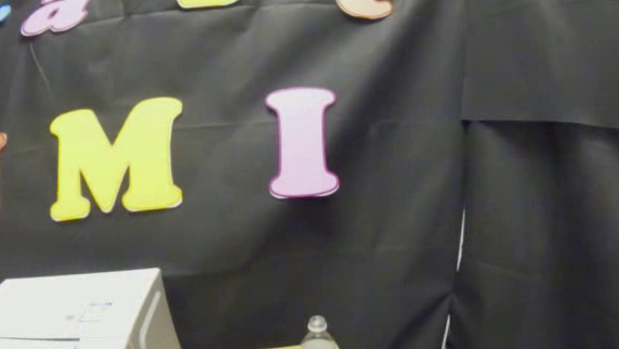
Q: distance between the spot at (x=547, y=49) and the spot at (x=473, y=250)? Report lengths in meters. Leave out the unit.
0.612
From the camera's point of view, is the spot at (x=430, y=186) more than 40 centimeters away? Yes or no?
yes
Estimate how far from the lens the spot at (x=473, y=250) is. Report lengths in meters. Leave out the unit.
0.812
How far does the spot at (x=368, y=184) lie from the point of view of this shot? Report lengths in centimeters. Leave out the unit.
85.3
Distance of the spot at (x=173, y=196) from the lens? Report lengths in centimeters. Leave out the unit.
77.3
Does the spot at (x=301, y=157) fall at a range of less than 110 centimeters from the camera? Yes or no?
yes
